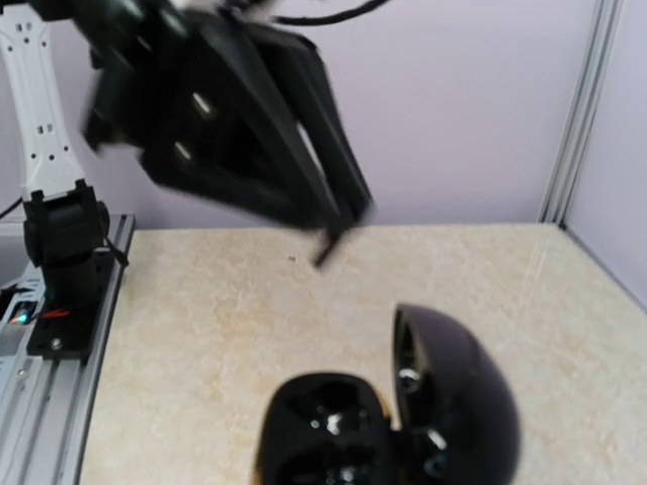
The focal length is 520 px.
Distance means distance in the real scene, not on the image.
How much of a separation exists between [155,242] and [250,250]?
0.451 feet

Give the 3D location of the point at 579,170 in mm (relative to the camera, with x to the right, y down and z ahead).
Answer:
(454, -127, 858)

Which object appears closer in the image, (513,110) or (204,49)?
(204,49)

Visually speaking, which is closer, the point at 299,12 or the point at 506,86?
the point at 299,12

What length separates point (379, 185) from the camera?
2.740 ft

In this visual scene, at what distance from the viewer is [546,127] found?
2.750 feet

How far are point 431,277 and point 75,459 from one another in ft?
1.60

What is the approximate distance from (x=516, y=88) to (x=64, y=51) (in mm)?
683

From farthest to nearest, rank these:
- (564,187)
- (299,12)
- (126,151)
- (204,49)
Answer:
(564,187) > (126,151) > (299,12) > (204,49)

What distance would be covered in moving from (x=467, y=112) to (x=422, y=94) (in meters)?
0.09

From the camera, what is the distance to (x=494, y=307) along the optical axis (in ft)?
2.13

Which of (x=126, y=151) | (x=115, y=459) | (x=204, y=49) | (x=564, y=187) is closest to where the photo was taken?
(x=204, y=49)

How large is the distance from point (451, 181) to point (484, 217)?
0.11m

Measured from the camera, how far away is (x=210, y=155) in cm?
19.3

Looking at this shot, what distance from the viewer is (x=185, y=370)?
1.673 ft

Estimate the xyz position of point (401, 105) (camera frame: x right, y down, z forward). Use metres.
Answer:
(0.119, -0.208, 0.770)

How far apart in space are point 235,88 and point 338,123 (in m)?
0.04

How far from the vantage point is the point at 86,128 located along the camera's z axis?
19.1cm

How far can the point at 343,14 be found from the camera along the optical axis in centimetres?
68.1

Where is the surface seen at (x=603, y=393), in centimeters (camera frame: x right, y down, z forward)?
(31.3, 16.8, 52.2)

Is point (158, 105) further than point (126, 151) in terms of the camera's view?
No

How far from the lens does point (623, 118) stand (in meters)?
0.74

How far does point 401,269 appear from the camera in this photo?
27.83 inches
